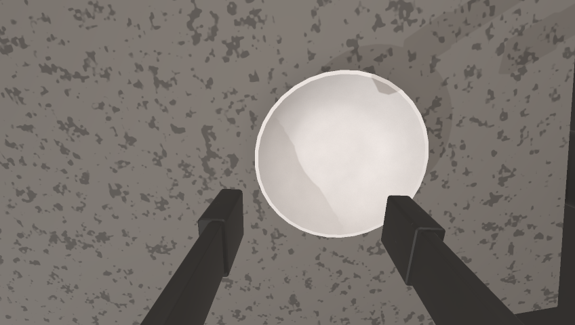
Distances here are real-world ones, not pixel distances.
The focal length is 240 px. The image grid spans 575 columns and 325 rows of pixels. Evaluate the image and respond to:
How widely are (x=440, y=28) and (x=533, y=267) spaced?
29.6cm

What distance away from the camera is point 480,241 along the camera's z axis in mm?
275

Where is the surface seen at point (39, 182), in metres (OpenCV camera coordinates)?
(-0.266, 0.022, 0.259)

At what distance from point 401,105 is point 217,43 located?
0.563 ft

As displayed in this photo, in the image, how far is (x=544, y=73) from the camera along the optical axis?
226 millimetres

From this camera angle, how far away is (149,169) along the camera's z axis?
0.835 feet

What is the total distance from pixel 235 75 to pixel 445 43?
0.637 ft

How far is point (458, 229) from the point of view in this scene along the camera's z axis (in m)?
0.27

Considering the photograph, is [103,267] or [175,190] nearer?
[175,190]

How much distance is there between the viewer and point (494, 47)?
0.721 feet

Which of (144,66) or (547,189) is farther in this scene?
(547,189)

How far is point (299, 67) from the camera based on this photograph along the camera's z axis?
22.6 cm

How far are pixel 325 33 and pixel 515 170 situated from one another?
0.24m

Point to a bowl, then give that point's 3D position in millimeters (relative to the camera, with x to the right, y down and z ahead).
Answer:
[340,152], at (54, -10, 244)

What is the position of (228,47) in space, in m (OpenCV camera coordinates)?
(-0.054, -0.106, 0.222)

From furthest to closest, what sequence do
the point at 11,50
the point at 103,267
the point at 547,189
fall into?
the point at 103,267 → the point at 547,189 → the point at 11,50

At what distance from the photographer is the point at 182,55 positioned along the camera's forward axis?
22.4 centimetres

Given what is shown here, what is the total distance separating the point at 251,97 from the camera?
234 mm
